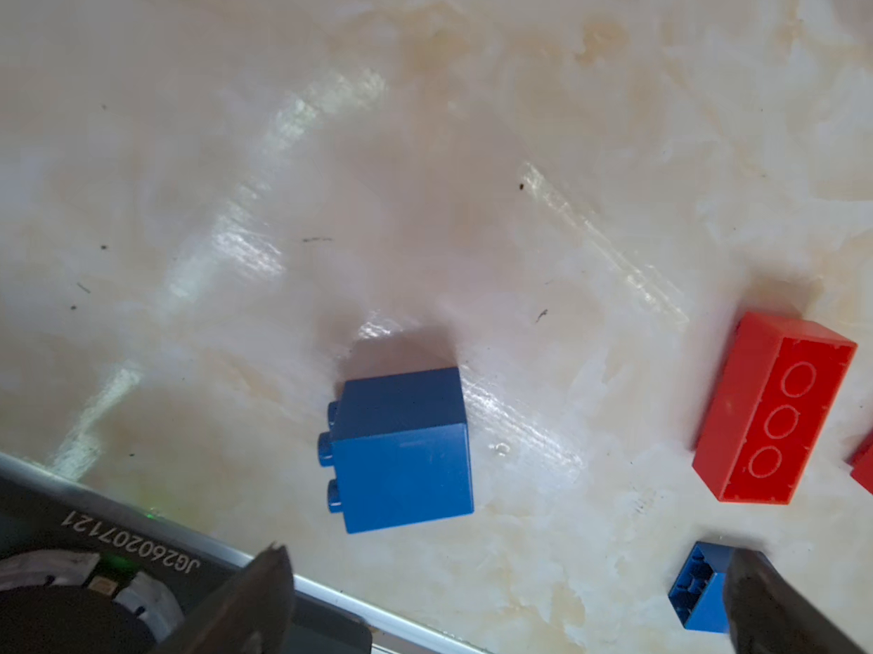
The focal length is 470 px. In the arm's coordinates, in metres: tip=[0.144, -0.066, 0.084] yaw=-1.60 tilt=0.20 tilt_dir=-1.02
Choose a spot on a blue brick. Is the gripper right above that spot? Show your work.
Blue brick: at (404, 451)
Spot straight below the gripper: (472, 418)
Gap right in the image ≈ -0.020 m
Gap up in the image ≈ -0.005 m
Image right, in the arm's axes = (cos(yaw), sin(yaw)) = (cos(-1.60), sin(-1.60)) = (-0.029, -1.000)
Image up, in the arm's axes = (-sin(yaw), cos(yaw)) = (1.000, -0.029)
Move = gap right × image right + gap up × image up = -0.020 × (-0.029, -1.000) + (-0.005) × (1.000, -0.029) = (-0.004, 0.020) m
New position = tip + move = (0.144, -0.066) + (-0.004, 0.020) = (0.140, -0.046) m
Distance to move = √((-0.004)² + 0.020²) = 0.02040 m
Lined up (within 0.02 m)? 0.02040 ≥ 0.02, so no
